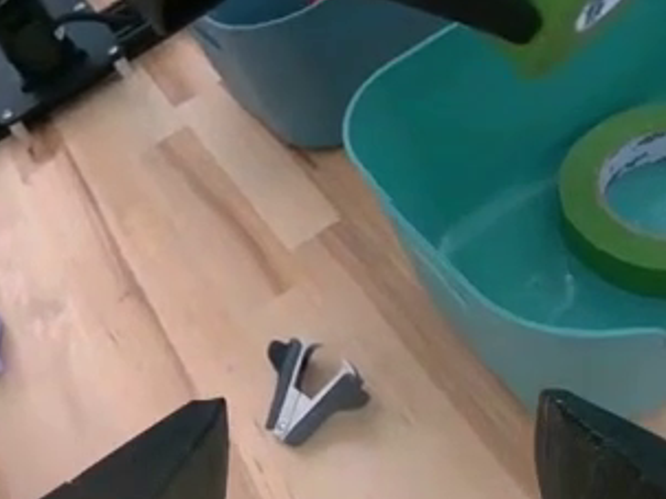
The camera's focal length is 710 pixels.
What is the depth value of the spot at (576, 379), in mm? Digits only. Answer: 271
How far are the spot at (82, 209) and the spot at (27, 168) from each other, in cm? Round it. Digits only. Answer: 9
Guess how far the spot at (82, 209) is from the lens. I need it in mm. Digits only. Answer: 545
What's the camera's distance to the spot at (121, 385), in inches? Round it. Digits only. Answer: 17
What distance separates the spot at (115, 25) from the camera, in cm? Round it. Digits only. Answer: 67
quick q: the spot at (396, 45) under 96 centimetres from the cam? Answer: yes
